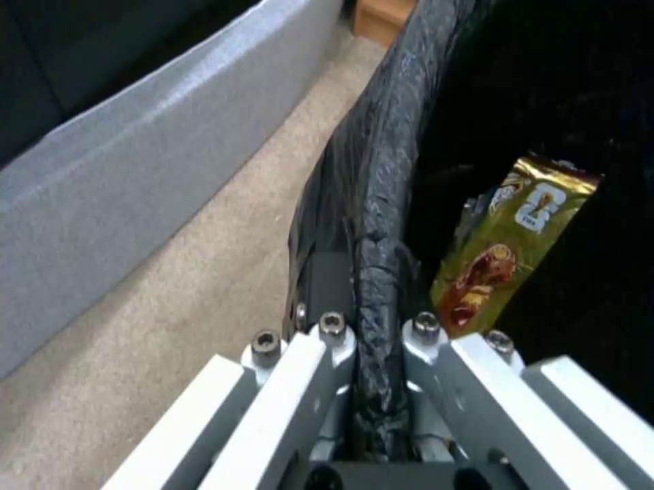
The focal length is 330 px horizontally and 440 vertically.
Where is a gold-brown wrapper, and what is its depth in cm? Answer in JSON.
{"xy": [541, 194], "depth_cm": 21.7}
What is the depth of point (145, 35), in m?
0.39
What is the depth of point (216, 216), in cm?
55.5
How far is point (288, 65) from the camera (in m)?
0.60
